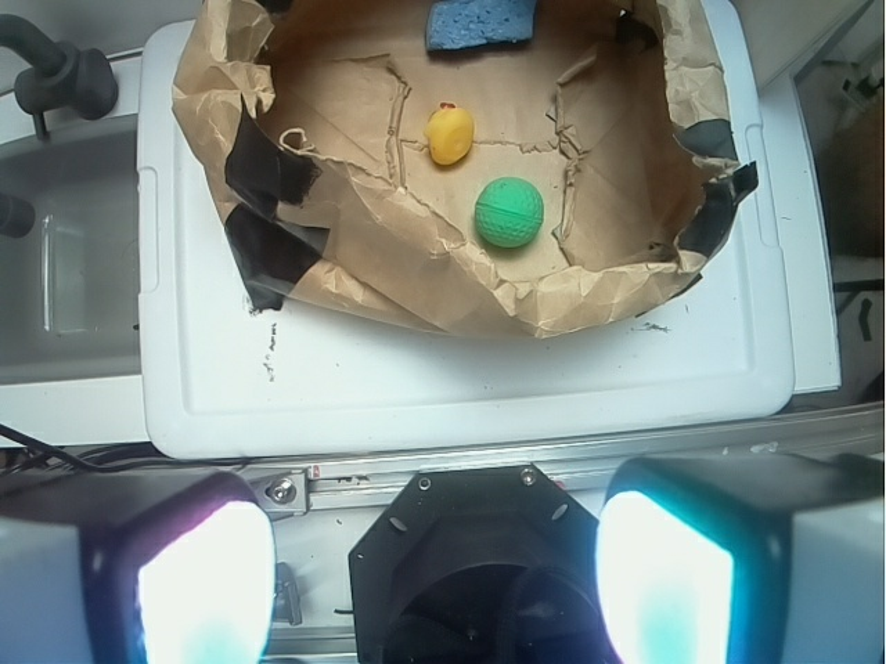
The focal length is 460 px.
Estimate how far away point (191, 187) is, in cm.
28.9
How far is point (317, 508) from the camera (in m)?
0.28
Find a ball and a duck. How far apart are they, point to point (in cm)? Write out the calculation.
Ball: pixel (508, 210), depth ≈ 26.2 cm
Duck: pixel (450, 136), depth ≈ 27.5 cm
Gap in the image plane ≈ 5.9 cm
Depth gap = 27.5 − 26.2 = 1.3 cm
Straight-line distance = √(gap in the image plane² + depth gap²) = √(5.9² + 1.3²) = 6.0 cm
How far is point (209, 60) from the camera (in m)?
0.19
